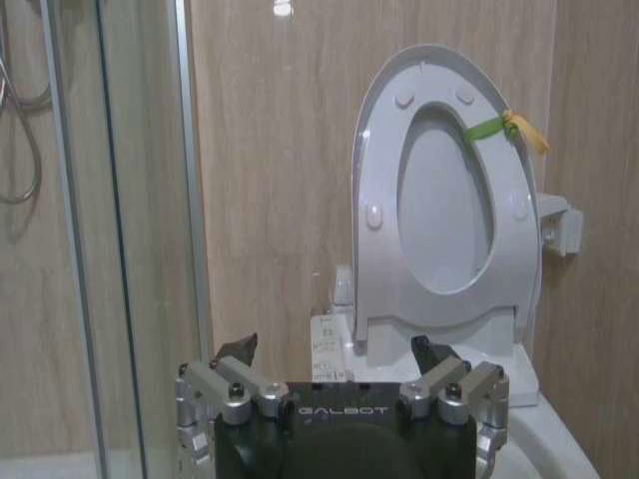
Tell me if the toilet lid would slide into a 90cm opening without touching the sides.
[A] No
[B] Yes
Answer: B
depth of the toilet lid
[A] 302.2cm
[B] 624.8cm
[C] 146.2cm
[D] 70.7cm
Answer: D
